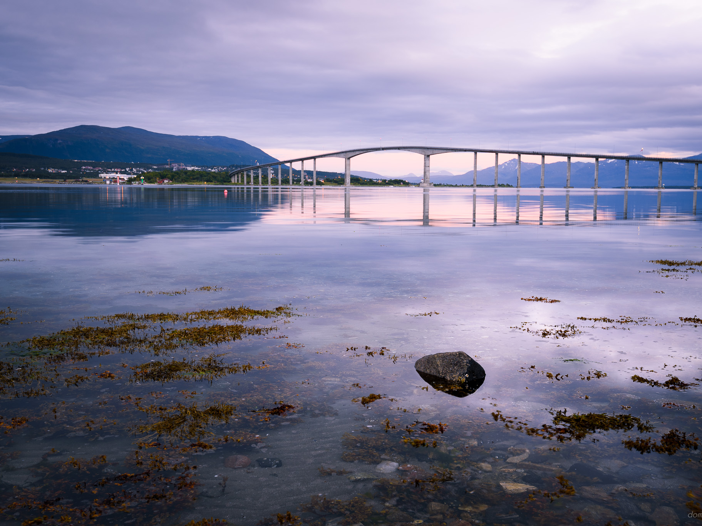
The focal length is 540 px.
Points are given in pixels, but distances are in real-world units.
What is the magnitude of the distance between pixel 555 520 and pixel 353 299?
11088 mm

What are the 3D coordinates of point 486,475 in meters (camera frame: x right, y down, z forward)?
(1.72, 2.69, 6.73)

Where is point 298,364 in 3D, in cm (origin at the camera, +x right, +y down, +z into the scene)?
(-104, 204, 1073)

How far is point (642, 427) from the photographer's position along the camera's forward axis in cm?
794

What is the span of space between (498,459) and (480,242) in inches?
1064

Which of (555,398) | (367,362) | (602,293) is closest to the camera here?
(555,398)

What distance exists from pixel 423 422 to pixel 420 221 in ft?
146

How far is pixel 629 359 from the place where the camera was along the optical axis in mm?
10952

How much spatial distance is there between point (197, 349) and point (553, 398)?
7.31m

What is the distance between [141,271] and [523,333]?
15.3 m

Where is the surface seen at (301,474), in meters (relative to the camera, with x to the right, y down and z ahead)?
(-0.63, 2.68, 6.83)

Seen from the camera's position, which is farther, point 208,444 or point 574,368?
point 574,368

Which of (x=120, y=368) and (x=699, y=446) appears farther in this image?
(x=120, y=368)

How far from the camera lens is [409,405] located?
8.86 meters

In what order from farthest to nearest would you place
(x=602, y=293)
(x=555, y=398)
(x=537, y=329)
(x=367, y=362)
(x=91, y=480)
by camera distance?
(x=602, y=293), (x=537, y=329), (x=367, y=362), (x=555, y=398), (x=91, y=480)

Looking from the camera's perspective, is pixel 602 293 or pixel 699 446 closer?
pixel 699 446

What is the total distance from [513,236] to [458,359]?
2915 cm

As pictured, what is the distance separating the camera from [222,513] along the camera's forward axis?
605cm

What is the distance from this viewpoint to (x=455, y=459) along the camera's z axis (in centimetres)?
711

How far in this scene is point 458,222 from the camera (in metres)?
50.9

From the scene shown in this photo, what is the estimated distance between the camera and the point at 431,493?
21.0 ft

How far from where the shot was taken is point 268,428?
800 centimetres

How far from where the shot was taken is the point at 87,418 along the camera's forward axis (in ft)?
27.3
